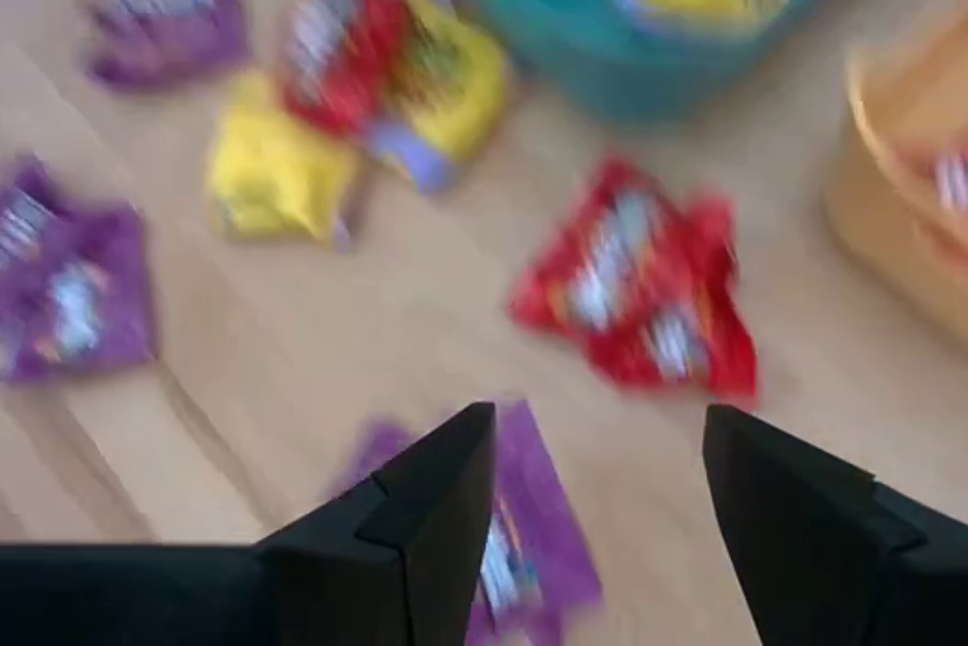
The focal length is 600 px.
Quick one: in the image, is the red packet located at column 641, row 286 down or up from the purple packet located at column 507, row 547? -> up
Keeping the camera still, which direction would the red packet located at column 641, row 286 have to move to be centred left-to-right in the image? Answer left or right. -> left
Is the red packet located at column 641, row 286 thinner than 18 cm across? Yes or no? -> Yes.
